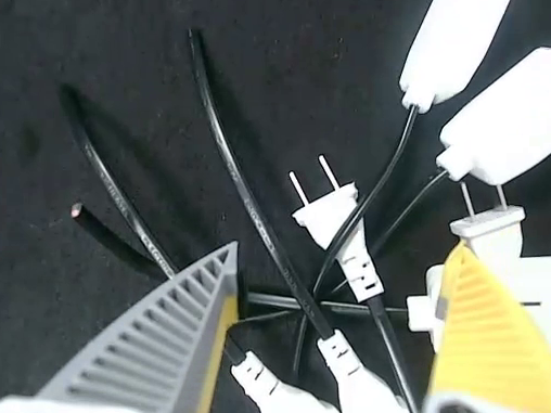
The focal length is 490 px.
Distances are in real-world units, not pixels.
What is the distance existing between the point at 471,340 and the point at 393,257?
9.2cm

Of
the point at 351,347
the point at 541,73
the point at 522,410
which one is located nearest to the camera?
the point at 522,410

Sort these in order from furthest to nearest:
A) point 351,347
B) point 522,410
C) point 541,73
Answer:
1. point 351,347
2. point 541,73
3. point 522,410

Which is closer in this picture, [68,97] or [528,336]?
[528,336]

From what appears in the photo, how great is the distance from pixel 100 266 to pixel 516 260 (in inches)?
5.94

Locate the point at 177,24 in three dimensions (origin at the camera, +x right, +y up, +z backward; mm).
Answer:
(-39, 72, -191)

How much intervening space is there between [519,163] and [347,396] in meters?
0.097

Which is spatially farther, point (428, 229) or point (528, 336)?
point (428, 229)

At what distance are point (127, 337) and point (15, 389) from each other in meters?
0.121

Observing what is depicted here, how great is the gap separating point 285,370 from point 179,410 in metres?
0.106

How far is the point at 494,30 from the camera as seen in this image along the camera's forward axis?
0.537ft

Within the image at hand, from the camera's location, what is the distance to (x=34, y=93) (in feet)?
0.625

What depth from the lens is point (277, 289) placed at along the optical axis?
18.7cm

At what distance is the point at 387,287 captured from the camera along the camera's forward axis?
7.34 inches

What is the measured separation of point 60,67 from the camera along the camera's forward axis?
191mm

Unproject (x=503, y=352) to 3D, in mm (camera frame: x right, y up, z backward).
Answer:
(41, -26, -92)

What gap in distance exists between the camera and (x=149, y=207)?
0.618 feet

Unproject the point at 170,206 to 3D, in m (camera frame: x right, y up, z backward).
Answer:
(-0.040, 0.000, -0.188)

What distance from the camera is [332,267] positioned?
0.185 meters

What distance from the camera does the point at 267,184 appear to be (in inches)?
7.42

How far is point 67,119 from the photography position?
0.190 m

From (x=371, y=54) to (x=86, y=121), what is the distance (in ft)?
0.374

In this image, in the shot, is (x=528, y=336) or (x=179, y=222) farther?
(x=179, y=222)
